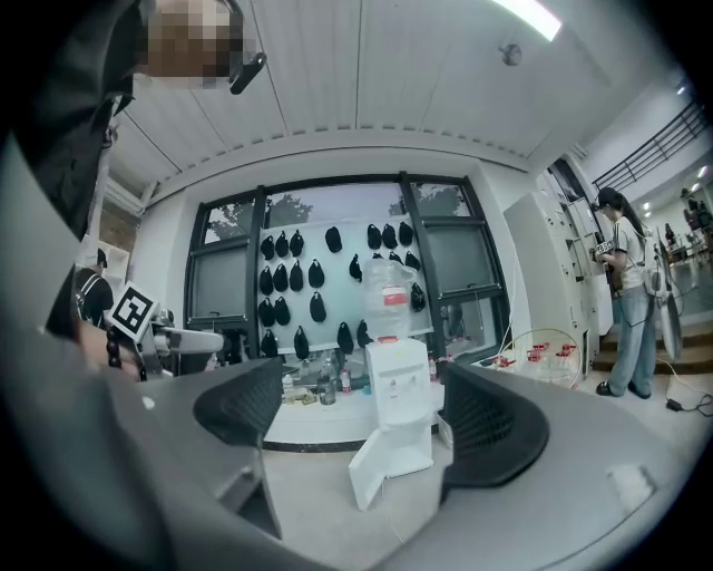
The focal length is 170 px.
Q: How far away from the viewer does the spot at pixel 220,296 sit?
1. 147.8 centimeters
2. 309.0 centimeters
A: 1
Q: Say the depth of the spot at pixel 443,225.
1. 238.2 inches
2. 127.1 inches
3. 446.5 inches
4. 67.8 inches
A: 4
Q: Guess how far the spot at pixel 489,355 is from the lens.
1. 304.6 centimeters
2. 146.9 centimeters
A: 2
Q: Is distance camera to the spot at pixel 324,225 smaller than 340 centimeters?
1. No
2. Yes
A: 2
